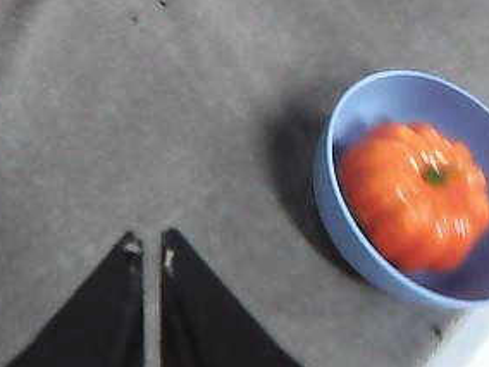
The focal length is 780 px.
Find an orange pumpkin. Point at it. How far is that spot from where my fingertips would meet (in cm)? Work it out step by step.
Where the fingertips would meet: pixel (158, 256), depth ≈ 12.3 cm
Orange pumpkin: pixel (412, 183), depth ≈ 43.9 cm
Ahead = object depth - fingertip depth = 43.9 - 12.3 = 31.6 cm
Right of the fingertips ≈ 14.5 cm
Down from the fingertips ≈ 3.5 cm
Total distance = sqrt(ahead^2 + right^2 + down^2) = sqrt(31.6^2 + 14.5^2 + 3.5^2) = 34.9 cm
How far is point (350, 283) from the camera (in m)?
0.45
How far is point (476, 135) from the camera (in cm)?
48.4
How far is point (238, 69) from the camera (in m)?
0.50
